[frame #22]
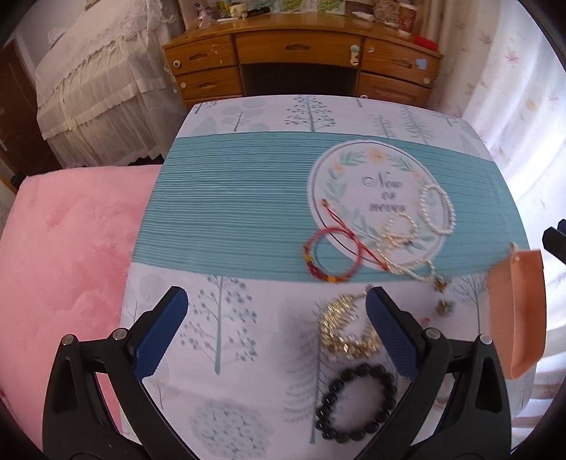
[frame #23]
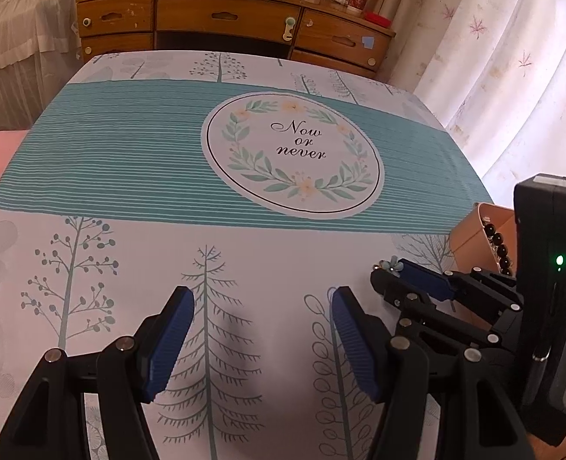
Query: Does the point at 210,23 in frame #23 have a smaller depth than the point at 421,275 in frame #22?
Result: no
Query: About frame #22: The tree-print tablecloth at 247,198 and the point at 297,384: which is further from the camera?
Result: the tree-print tablecloth at 247,198
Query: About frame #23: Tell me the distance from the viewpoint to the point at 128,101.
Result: 10.0 inches
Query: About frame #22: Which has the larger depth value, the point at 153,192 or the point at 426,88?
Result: the point at 426,88
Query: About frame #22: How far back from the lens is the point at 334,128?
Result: 12.8 inches
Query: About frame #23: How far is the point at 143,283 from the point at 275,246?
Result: 3.9 inches
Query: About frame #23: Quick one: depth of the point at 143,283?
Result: 6.2 inches
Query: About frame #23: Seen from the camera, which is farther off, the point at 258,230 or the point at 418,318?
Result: the point at 258,230
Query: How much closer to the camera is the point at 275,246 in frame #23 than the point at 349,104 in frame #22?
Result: 6.4 inches
